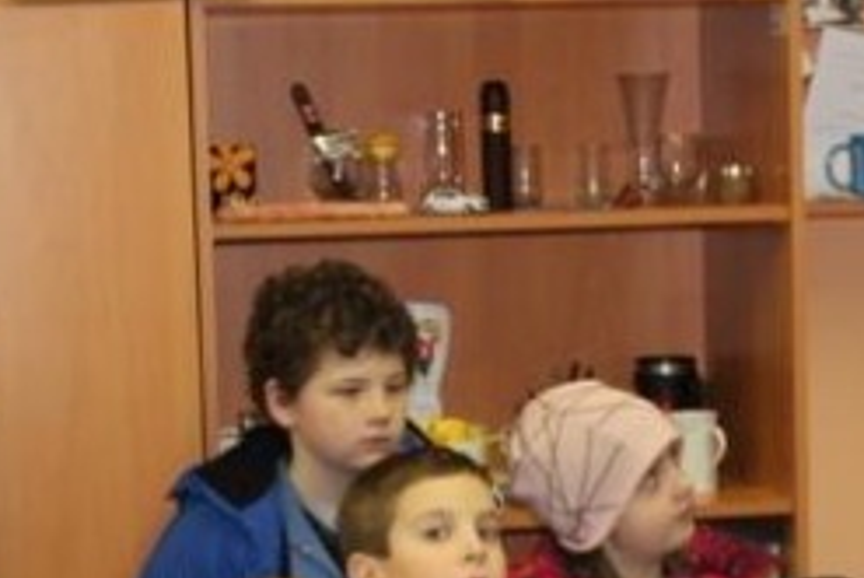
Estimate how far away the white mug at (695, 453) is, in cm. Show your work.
Endpoints: (683, 409), (710, 499)
True size: about 15.2 cm
Apparent size = sqrt((710 - 683)^2 + (499 - 409)^2) = 94 px
Focal length: about 3140 px
Distance = focal length * true size / apparent size = 3140 * 15.2 / 94 = 507.7 cm
